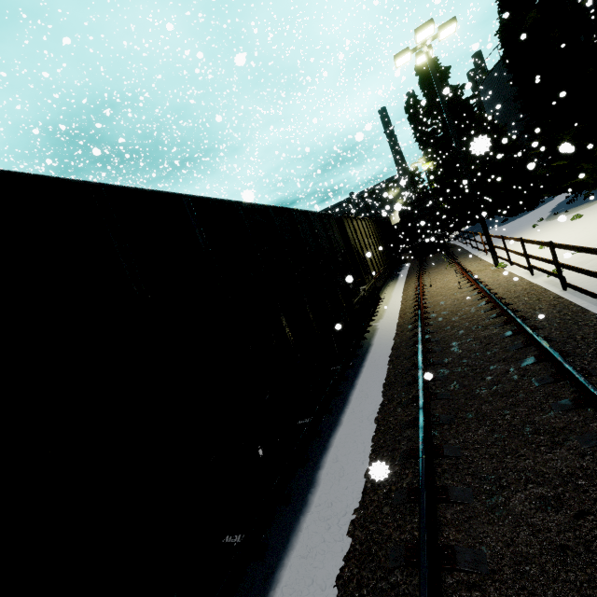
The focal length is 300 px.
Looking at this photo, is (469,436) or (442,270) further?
(442,270)

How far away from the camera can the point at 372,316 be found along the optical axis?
40.9ft

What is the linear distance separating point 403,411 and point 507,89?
1277 inches

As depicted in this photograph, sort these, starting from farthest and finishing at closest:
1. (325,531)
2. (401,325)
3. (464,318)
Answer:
(401,325)
(464,318)
(325,531)

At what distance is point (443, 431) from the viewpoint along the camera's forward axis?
431cm

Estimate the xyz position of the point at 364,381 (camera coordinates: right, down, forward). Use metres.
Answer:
(1.53, 1.94, 6.93)

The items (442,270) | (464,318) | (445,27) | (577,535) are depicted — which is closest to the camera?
(577,535)

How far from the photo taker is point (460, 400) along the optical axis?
486 cm

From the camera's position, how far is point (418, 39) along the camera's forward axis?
38.6 ft

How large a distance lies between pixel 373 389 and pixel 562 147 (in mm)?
6034

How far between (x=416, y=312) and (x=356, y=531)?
330 inches

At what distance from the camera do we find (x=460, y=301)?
10055 millimetres

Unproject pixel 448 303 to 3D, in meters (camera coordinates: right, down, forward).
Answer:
(5.21, 0.18, 10.38)

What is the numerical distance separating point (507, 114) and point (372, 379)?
3138 cm

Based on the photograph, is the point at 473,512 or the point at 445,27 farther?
the point at 445,27

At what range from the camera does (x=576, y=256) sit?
974cm

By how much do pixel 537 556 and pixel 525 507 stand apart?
47cm

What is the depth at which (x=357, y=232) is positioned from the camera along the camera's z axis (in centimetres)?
1338

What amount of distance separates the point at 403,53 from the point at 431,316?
1113cm

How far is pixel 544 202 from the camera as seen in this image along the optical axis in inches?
890

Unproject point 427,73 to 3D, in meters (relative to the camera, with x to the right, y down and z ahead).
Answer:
(11.72, -20.44, 27.08)

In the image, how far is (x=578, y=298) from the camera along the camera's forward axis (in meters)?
7.25

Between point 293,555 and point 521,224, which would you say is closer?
point 293,555
